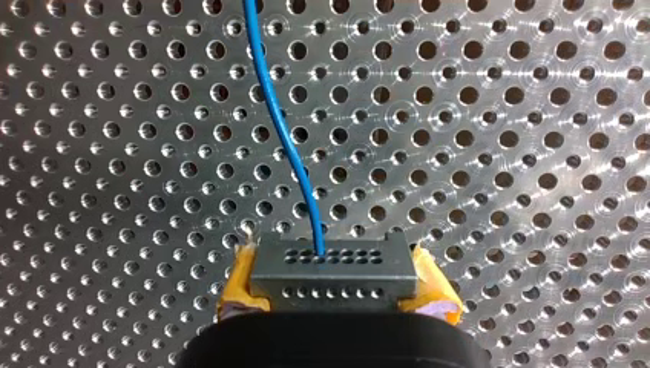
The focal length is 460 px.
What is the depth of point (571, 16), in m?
0.20
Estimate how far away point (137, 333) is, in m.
0.28
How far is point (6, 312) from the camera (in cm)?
29.2
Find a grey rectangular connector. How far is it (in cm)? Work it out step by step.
Position in the image: (357, 279)
Edge pixels: (252, 272), (414, 272)
Apparent size = 414 − 252 = 162 px
Physical size ≈ 3.8 cm
Depth = focal length × physical size ÷ apparent size = 460 × 3.8 ÷ 162 = 10.8 cm
